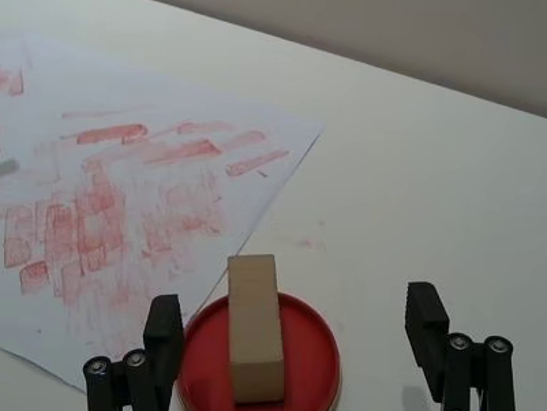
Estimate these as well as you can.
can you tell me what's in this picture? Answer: a tan block rests on a round red pad between two black gripper fingers, next to a white sheet of paper covered in red marks on a white surface.
depth of pixel 148,127
[inches] Roughly is fine. Answer: 13
Along the optical axis, what's the offset from pixel 325,287 to pixel 117,47 (inches)? Roughly is fine. Answer: 6
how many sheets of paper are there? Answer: just one
What distance is the stamp at pixel 255,329 from the camera at (inches)? Roughly is fine. Answer: 8
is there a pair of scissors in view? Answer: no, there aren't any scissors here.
